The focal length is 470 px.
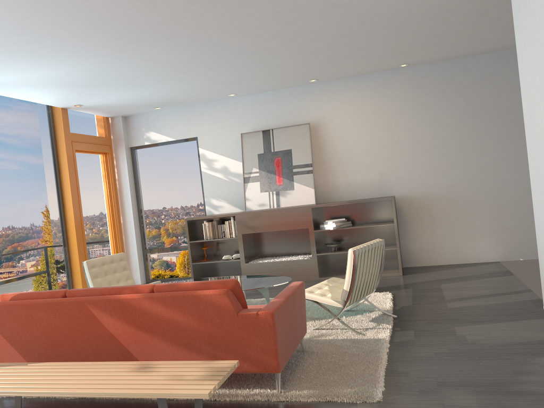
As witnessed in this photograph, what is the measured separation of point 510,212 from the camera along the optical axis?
7.08 meters

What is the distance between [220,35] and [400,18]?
197cm

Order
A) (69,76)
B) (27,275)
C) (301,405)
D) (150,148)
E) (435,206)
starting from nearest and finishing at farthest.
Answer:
(301,405), (69,76), (27,275), (435,206), (150,148)

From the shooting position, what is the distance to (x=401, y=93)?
7.44m

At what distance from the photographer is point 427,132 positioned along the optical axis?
7360 mm

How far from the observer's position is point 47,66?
17.7ft

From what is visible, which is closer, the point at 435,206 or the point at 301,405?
the point at 301,405

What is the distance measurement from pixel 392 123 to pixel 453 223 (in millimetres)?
1833

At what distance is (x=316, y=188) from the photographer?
25.9ft

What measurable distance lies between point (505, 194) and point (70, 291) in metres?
6.19

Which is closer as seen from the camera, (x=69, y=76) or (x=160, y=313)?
(x=160, y=313)

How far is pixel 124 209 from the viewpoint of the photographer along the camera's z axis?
876 centimetres

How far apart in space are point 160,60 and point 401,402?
453 cm

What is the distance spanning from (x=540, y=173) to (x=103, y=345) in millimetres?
3529

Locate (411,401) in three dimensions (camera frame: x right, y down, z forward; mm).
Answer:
(889, 1279, 2992)

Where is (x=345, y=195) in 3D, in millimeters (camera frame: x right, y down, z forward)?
(1211, -68, 7754)

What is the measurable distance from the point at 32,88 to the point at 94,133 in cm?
222

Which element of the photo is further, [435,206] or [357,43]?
[435,206]

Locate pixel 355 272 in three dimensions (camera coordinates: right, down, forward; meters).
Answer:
(0.76, 0.66, 4.28)

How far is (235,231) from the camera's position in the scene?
25.1ft

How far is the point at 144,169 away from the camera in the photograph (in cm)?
884

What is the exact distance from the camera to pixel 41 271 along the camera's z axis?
7.00m

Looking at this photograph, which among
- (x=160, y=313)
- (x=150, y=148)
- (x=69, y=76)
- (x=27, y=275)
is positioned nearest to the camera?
(x=160, y=313)
